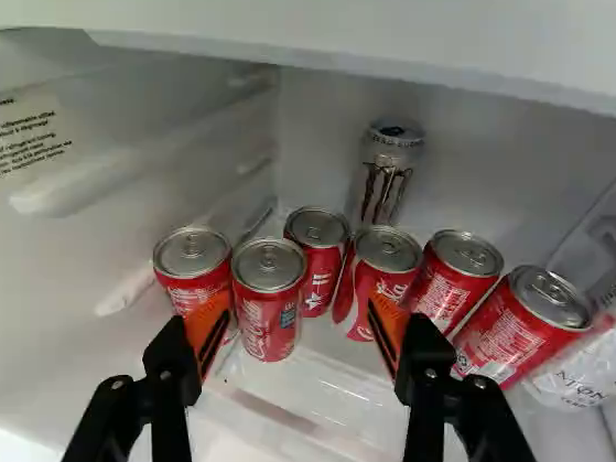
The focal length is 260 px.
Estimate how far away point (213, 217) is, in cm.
26.2
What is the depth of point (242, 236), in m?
0.333
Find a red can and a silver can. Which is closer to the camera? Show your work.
Red can: pixel (533, 312), depth ≈ 17.0 cm
Silver can: pixel (391, 143), depth ≈ 24.7 cm
Comparison: 17.0 < 24.7
Closer to the camera: red can
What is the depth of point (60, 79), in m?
0.117
